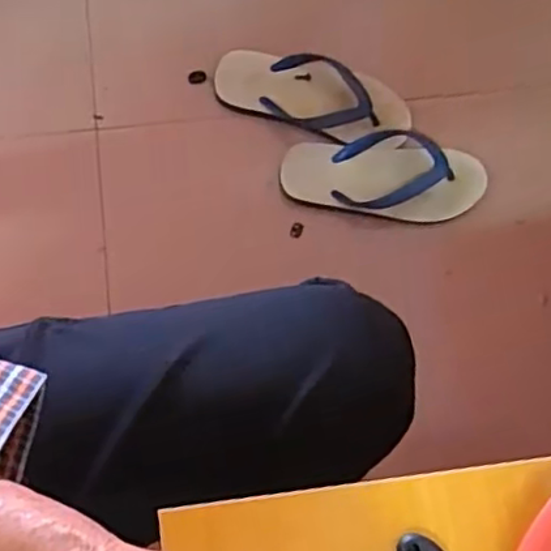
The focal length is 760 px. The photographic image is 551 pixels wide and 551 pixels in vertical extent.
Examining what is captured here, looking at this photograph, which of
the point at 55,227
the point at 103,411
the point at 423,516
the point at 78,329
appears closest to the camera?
the point at 423,516

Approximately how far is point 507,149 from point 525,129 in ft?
0.119

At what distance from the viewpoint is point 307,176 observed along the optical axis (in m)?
0.874

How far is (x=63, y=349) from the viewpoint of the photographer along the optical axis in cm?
41.2

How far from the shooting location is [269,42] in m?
0.992

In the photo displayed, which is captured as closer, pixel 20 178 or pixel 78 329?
pixel 78 329

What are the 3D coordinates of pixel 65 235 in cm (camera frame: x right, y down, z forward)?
(-24.0, -4.6, 86.0)

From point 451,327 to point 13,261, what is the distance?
50.4cm

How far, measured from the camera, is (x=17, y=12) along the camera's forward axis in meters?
0.973

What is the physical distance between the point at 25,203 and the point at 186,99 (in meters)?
0.227

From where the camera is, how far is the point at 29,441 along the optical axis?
379 mm

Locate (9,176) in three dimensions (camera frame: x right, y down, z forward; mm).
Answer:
(-311, -116, 877)

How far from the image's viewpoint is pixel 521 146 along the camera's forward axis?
92.1 centimetres

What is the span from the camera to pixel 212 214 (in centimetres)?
87.0

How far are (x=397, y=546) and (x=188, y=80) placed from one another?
0.712 metres

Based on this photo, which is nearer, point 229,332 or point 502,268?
point 229,332

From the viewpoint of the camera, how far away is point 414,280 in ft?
2.838

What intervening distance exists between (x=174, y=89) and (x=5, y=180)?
0.749 ft

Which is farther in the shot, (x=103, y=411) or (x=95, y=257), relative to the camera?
(x=95, y=257)

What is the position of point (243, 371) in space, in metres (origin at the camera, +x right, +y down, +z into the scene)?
(-0.017, 0.051, 0.404)

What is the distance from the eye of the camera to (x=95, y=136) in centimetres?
89.8

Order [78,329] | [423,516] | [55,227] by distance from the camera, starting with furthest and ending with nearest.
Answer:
[55,227], [78,329], [423,516]

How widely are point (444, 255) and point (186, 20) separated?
442 millimetres
